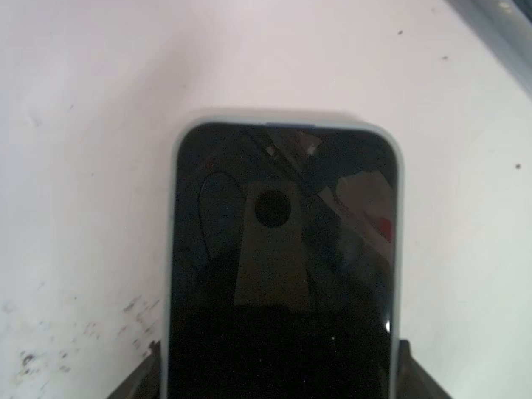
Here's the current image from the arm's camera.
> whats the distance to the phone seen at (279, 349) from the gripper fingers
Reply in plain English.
Measured from the fingertips, the phone is 0.008 metres away.
